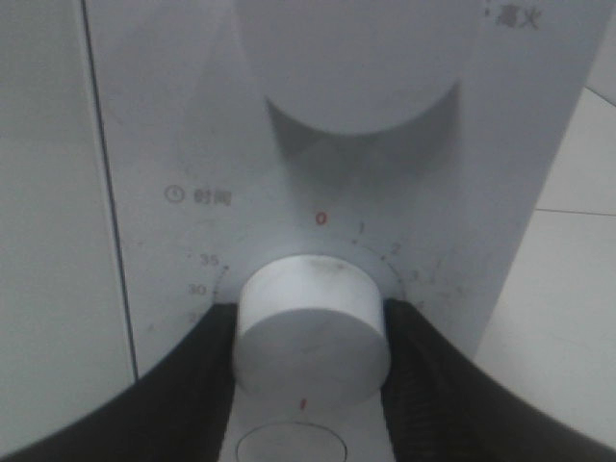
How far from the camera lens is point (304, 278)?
0.345 feet

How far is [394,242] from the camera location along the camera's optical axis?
0.363 ft

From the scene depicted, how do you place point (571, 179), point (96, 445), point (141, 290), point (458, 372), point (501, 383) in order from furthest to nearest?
1. point (571, 179)
2. point (501, 383)
3. point (141, 290)
4. point (458, 372)
5. point (96, 445)

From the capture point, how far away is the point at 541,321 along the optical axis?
291 millimetres

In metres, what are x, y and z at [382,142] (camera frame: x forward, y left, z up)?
(0.097, -0.015, 0.014)

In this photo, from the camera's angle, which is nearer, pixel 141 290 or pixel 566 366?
pixel 141 290

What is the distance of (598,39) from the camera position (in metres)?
0.088

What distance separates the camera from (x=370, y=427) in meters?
0.147

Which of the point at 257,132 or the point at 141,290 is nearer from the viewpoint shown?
the point at 257,132

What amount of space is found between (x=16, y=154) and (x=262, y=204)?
0.050m

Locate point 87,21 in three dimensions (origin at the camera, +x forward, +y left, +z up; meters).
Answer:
(0.085, 0.039, 0.034)

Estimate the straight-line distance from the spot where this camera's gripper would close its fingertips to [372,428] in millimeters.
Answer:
48

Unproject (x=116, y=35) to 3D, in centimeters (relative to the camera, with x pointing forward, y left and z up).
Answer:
(8.6, 3.4, 3.2)

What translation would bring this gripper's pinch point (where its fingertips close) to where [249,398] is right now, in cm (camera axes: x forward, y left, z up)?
(1.8, 1.7, -2.2)

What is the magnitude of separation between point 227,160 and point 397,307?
0.169ft

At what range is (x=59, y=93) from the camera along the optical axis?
0.092 metres

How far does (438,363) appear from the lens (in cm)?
8.7

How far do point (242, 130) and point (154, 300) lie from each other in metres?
0.051

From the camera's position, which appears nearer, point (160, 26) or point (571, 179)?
point (160, 26)

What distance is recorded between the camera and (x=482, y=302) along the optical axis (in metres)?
0.121

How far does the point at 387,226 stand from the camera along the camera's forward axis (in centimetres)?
10.8

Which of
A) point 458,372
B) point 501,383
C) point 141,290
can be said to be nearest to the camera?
point 458,372

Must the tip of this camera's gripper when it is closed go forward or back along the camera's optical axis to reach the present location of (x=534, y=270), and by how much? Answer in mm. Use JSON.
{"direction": "forward", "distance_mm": 216}

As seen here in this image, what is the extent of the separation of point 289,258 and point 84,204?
4.6cm

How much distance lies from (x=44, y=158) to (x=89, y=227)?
0.018 metres

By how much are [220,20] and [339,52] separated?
0.084ft

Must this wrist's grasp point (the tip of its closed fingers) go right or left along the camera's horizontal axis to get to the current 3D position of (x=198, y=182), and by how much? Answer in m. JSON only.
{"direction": "left", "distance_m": 0.023}
